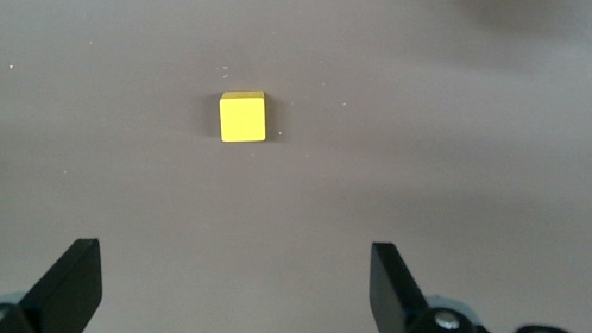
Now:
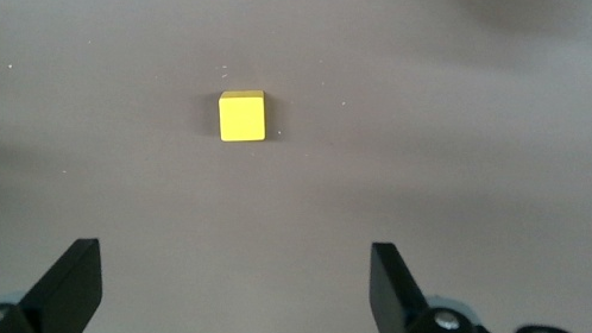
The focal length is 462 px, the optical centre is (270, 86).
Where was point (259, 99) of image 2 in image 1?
[260, 99]
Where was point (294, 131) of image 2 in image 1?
[294, 132]
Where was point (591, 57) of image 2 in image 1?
[591, 59]
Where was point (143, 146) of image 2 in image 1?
[143, 147]
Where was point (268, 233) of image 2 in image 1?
[268, 234]
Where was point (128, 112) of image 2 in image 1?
[129, 112]
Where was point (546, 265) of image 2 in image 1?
[546, 266]
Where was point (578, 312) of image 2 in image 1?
[578, 313]
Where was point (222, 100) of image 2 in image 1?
[223, 101]
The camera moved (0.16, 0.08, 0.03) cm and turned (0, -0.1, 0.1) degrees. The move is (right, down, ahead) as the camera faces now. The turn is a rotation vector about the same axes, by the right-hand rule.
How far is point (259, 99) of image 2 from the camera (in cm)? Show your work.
Same point in image 1: (260, 99)
Lens distortion: small
Corrected for the turn = (260, 99) rotated by (0, 0.1, -0.1) degrees = (261, 99)
Disparity in x = 261 − 259 = 2 px, too small to triangulate
Estimated depth ≈ 51.1 cm
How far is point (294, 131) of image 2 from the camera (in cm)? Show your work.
Same point in image 1: (294, 132)
Lens distortion: small
Corrected for the turn = (294, 132) rotated by (0, 0.1, -0.1) degrees = (295, 132)
Disparity in x = 295 − 294 = 1 px, too small to triangulate
Estimated depth ≈ 56.8 cm
